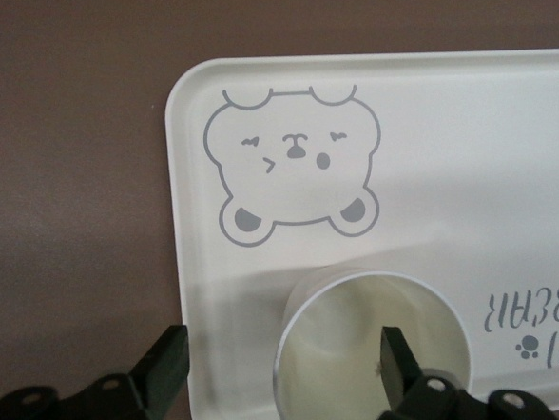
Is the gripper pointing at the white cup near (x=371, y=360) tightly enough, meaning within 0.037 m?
No

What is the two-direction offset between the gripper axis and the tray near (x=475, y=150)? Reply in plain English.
I'd say 0.116 m to the right and 0.094 m up.

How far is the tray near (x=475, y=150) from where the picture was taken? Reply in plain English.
Roughly 0.229 m from the viewpoint.

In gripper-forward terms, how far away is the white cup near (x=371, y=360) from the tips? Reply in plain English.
Still 0.032 m.

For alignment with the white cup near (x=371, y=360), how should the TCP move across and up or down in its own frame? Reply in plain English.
The sideways and vertical offset from the gripper's axis to the white cup near (x=371, y=360) is 0.045 m to the right and 0.021 m down.

